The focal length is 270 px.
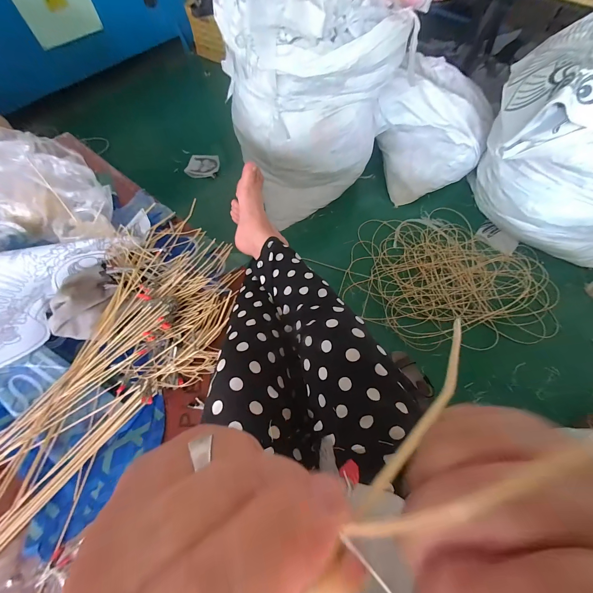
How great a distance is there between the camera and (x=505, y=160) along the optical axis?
4.175ft

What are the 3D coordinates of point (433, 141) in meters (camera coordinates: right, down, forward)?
(0.778, -0.881, 1.512)

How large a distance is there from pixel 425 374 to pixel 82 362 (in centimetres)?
121.7

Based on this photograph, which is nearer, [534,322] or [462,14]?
[534,322]

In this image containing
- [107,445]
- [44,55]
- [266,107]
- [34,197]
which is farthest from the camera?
[44,55]

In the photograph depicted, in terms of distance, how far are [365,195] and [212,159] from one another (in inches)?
41.44

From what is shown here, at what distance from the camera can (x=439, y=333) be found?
127.6 cm

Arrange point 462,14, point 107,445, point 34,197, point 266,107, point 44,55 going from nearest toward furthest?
point 107,445
point 34,197
point 266,107
point 462,14
point 44,55

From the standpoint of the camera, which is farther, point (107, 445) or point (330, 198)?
point (330, 198)

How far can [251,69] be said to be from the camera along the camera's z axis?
1.024m

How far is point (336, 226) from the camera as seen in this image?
1.652 meters

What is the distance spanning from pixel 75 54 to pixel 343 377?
9.427 ft

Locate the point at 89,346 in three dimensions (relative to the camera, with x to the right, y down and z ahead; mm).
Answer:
(-409, 100, 524)

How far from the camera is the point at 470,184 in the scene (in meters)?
1.735

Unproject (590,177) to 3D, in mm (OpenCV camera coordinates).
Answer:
(1160, -468, 1047)

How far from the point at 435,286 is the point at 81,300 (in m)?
1.422

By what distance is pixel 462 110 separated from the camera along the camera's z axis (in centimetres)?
137.8

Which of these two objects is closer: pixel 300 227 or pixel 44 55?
pixel 300 227

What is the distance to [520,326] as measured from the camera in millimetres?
1285

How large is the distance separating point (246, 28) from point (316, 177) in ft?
2.073

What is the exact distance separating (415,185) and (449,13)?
115.9 cm

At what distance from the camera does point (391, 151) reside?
1.618m

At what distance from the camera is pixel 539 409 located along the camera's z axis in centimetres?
105.6
